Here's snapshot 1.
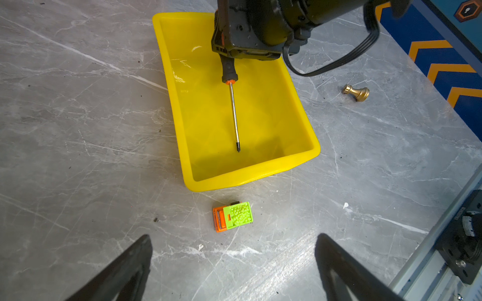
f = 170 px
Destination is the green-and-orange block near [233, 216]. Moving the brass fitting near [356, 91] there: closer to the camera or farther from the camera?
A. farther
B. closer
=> B.
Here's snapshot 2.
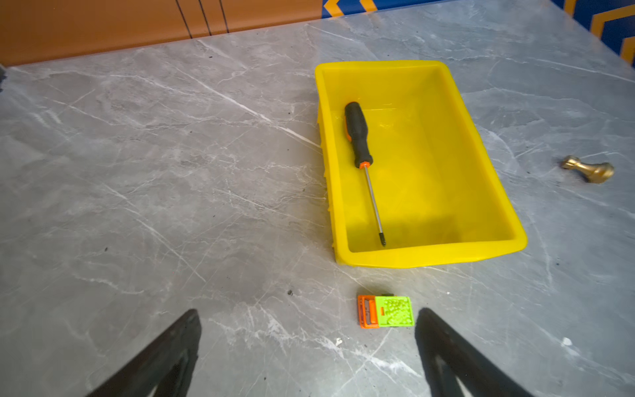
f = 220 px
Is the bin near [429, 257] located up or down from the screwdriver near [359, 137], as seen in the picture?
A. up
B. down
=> B.
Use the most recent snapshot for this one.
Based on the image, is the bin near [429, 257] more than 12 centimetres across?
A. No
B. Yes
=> B.
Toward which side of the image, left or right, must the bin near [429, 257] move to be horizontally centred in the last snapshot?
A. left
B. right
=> A.
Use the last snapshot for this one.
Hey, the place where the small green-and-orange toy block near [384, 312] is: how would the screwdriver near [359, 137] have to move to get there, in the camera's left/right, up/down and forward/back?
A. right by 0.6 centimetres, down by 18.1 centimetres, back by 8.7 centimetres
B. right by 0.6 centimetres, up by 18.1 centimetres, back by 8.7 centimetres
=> A.
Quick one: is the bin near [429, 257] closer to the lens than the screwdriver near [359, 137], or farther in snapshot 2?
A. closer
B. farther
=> A.
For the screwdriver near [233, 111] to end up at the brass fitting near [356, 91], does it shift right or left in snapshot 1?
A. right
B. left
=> A.
